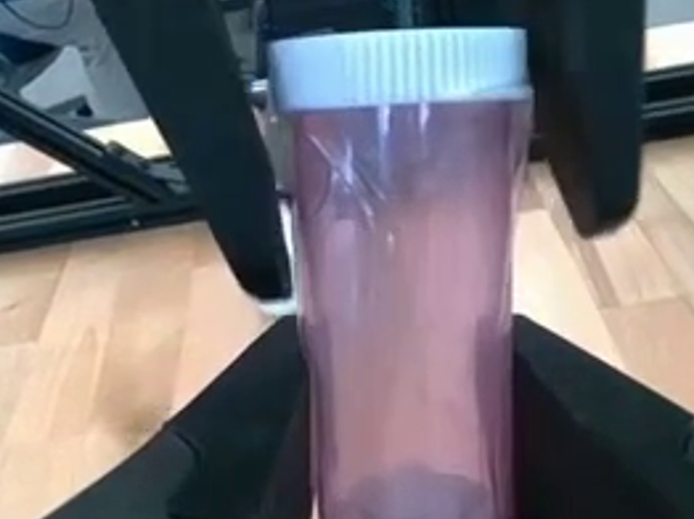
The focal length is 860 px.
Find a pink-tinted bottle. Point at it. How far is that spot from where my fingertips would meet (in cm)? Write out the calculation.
Where the fingertips would meet: at (422, 347), depth ≈ 10.9 cm
Pink-tinted bottle: at (406, 398), depth ≈ 8.6 cm
Forward = object depth - fingertip depth = 8.6 - 10.9 = -2.3 cm
Right of the fingertips ≈ -0.4 cm
Down from the fingertips ≈ 0.1 cm
Total distance = √(forward² + right² + down²) = √((-2.3)² + (-0.4)² + 0.1²) = 2.3 cm
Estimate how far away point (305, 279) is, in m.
0.091
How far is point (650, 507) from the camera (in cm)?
6.6
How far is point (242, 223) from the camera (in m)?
0.082
